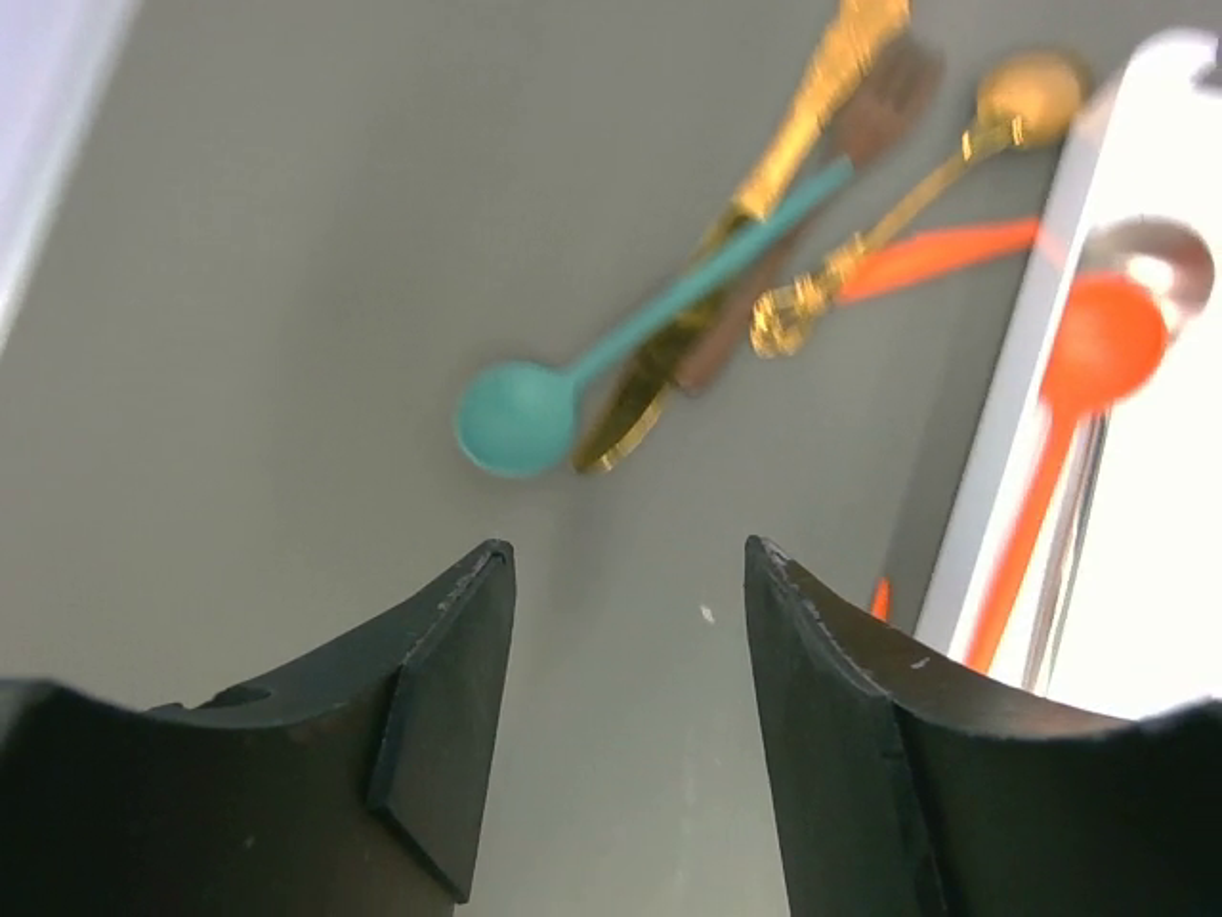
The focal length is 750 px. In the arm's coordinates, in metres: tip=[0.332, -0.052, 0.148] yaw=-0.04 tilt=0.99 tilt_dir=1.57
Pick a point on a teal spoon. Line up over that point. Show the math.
Teal spoon: pixel (516, 417)
Spot straight below the gripper: (648, 553)
Gap right in the picture ~ -0.049 m
Gap up in the picture ~ 0.051 m
Picture right, in the arm's axes = (cos(yaw), sin(yaw)) = (cos(-0.04), sin(-0.04)) = (0.999, -0.040)
Picture up, in the arm's axes = (-sin(yaw), cos(yaw)) = (0.040, 0.999)
Move = gap right * picture right + gap up * picture up = -0.049 * (0.999, -0.040) + 0.051 * (0.040, 0.999) = (-0.047, 0.053) m
Target = tip + move = (0.332, -0.052) + (-0.047, 0.053) = (0.285, 0.001) m
Length of the move = sqrt((-0.047)**2 + 0.053**2) = 0.071 m
Lined up before the move (within 0.02 m)? 0.071 >= 0.02, so no
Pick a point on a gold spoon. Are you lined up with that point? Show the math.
Gold spoon: pixel (1022, 96)
Spot straight below the gripper: (648, 553)
Gap right in the picture ~ 0.139 m
Gap up in the picture ~ 0.168 m
Picture right, in the arm's axes = (cos(yaw), sin(yaw)) = (cos(-0.04), sin(-0.04)) = (0.999, -0.040)
Picture up, in the arm's axes = (-sin(yaw), cos(yaw)) = (0.040, 0.999)
Move = gap right * picture right + gap up * picture up = 0.139 * (0.999, -0.040) + 0.168 * (0.040, 0.999) = (0.146, 0.162) m
Target = tip + move = (0.332, -0.052) + (0.146, 0.162) = (0.478, 0.110) m
Length of the move = sqrt(0.146**2 + 0.162**2) = 0.218 m
Lined up (within 0.02 m)? 0.218 >= 0.02, so no
